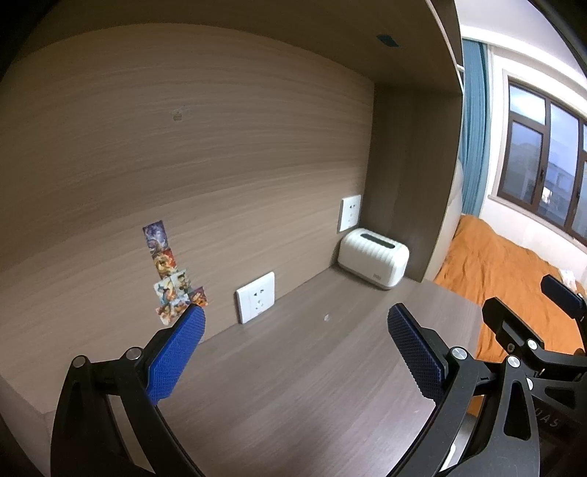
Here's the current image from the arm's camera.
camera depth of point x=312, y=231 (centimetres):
47.6
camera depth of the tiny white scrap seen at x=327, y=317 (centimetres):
43.8
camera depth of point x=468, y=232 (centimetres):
138.1
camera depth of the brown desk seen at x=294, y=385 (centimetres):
30.3
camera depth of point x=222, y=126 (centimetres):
24.7
